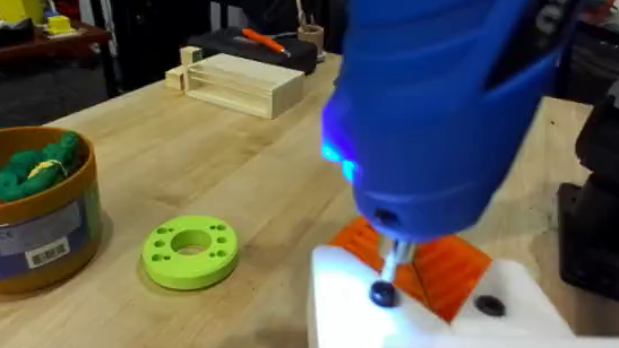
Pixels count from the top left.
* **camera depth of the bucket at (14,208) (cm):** 28.7
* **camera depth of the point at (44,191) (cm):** 30.1
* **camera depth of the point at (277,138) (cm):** 62.4
